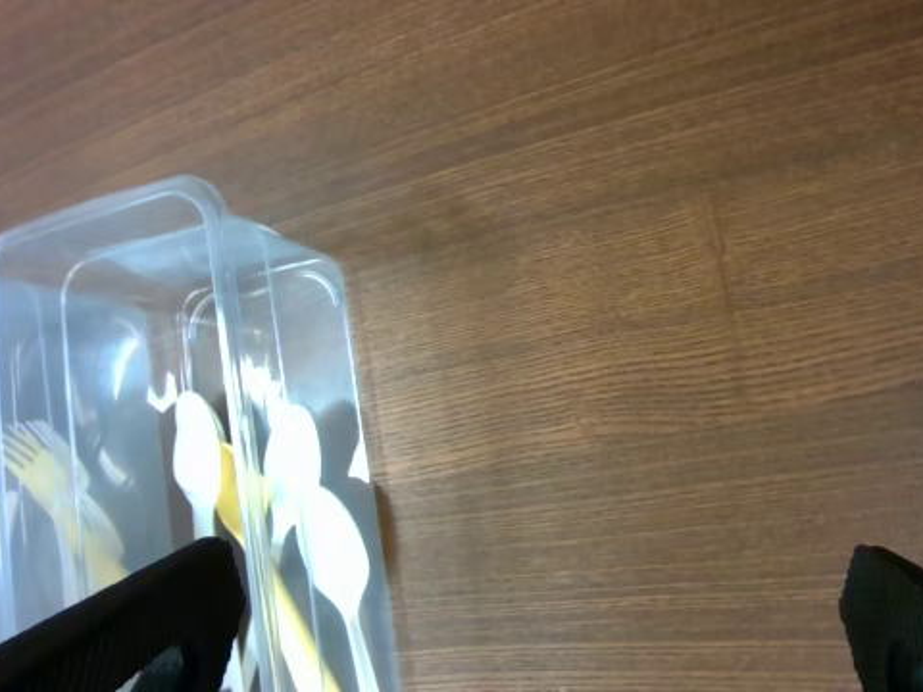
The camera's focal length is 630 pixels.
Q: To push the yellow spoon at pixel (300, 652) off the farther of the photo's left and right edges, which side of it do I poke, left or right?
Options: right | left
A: left
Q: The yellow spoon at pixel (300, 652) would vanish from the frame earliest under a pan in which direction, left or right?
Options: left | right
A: right
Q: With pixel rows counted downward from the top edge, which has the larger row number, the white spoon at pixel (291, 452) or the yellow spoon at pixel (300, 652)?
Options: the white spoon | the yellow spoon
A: the yellow spoon
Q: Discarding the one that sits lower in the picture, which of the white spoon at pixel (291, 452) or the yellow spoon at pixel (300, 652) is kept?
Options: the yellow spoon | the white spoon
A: the white spoon
